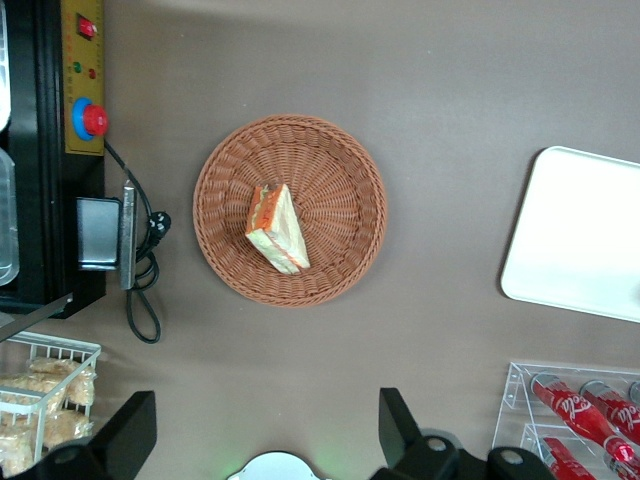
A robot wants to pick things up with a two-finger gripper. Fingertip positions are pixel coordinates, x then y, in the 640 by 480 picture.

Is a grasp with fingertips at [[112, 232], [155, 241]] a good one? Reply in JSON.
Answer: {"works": true}

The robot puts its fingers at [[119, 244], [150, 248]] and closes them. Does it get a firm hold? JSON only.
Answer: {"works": true}

